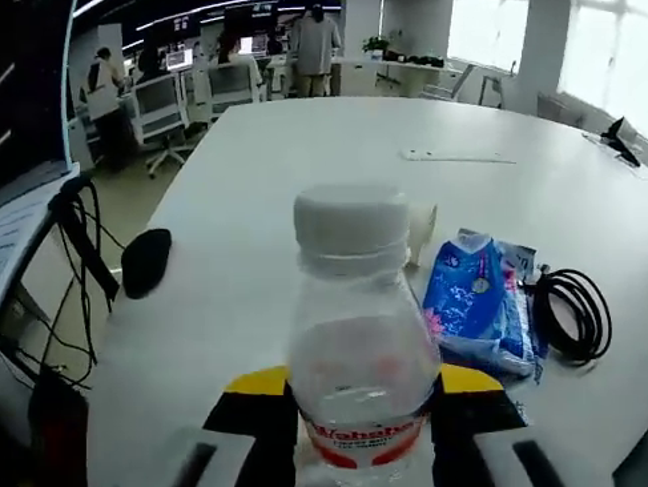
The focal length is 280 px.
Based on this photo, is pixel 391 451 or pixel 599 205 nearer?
pixel 391 451

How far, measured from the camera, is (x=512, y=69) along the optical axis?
236.4cm

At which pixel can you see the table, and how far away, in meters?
(330,155), 0.520 meters

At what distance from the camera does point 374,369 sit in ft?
0.25

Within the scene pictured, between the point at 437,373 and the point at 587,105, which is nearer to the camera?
the point at 437,373

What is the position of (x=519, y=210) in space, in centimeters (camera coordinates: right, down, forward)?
(31.0, -5.4, 36.9)

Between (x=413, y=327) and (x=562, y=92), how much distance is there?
330.2 cm

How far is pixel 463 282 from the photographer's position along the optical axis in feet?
0.79

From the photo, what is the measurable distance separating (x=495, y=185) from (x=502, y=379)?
0.38 m

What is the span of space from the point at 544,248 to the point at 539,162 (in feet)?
1.27

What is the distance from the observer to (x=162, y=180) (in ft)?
7.13

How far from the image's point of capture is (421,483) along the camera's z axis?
0.13 m

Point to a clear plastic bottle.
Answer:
(359,353)

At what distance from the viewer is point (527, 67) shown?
6.955 feet

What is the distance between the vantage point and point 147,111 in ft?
6.27

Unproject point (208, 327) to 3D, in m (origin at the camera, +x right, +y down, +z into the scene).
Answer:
(-0.113, 0.079, 0.245)

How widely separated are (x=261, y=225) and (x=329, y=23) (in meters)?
2.72

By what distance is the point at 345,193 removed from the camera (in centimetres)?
6.8

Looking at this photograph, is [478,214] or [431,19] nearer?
[478,214]
